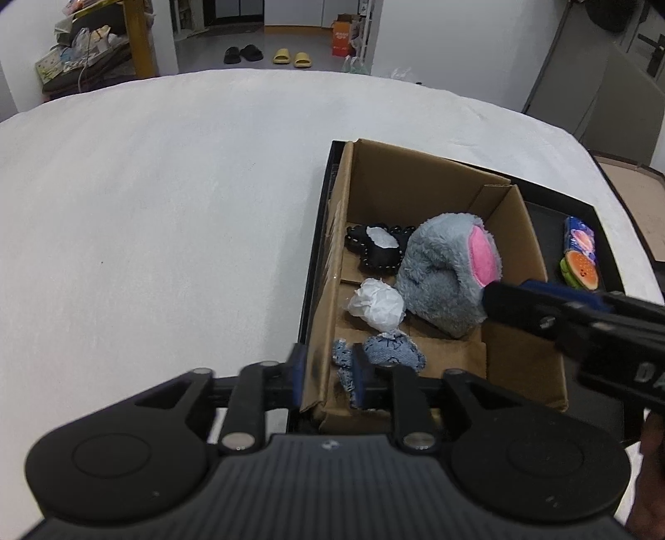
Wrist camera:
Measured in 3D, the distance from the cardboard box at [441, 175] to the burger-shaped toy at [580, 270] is 0.200m.
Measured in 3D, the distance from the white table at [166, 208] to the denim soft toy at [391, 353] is 0.259m.
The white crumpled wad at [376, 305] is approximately 0.036m in width.
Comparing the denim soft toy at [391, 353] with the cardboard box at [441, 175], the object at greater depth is the cardboard box.
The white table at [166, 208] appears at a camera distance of 0.288m.
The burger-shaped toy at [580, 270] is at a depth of 0.252m.
